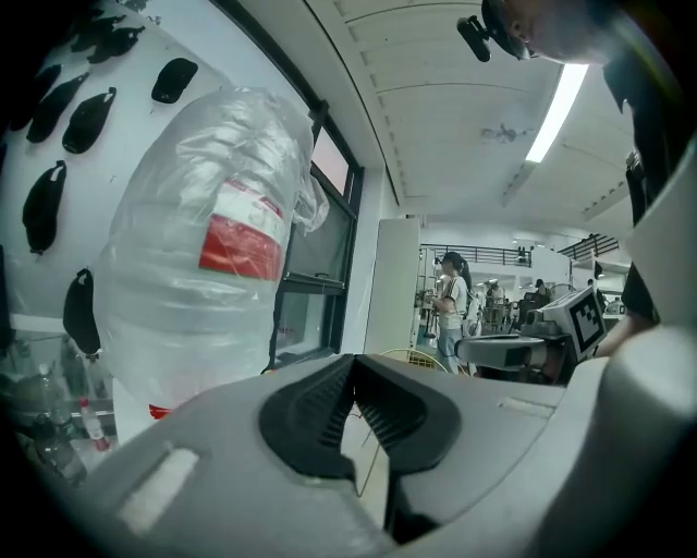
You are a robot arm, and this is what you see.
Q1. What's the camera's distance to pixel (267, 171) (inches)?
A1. 6.9 inches.

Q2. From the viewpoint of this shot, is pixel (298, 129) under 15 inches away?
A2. Yes.

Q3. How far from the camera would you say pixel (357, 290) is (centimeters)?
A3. 166.6 centimeters.

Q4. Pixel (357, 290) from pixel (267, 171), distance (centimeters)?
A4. 153.0 centimeters.

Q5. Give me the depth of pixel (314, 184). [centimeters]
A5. 32.2 centimeters.

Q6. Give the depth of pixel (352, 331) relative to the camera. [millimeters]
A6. 1601 millimeters.

